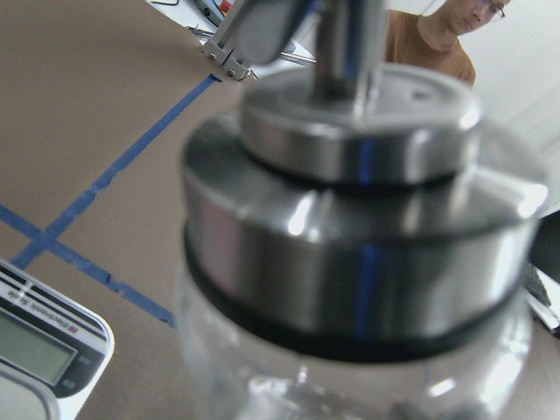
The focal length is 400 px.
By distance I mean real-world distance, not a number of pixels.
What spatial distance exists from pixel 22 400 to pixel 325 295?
0.548ft

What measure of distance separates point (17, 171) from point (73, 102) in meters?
0.100

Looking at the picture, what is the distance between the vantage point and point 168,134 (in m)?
0.415

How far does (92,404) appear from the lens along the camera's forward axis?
0.227 m

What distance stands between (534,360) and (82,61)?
0.758m

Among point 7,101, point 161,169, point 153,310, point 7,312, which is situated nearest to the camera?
point 7,312

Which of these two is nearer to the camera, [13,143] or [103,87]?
[13,143]

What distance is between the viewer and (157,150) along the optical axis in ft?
1.276

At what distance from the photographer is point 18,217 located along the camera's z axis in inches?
10.48

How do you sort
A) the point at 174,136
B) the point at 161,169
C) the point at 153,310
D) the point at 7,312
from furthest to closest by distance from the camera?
the point at 174,136 > the point at 161,169 > the point at 153,310 > the point at 7,312

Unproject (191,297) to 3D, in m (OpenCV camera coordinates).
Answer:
(-0.067, 0.066, 0.302)

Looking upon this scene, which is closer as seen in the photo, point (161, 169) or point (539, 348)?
point (161, 169)

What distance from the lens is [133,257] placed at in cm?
30.2

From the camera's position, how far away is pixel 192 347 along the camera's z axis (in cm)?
27.8

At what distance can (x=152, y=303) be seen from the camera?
0.289m

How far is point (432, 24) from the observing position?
134.0 centimetres

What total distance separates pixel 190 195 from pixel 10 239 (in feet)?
0.406

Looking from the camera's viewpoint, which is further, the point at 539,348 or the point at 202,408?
the point at 539,348

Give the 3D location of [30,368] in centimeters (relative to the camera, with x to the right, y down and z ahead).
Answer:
(-12.6, 8.0, 20.2)

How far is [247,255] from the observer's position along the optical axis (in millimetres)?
268

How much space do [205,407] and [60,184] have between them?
19.0 cm

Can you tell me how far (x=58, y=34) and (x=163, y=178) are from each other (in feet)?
0.614

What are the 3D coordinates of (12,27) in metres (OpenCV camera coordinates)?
(-0.247, -0.167, 0.369)
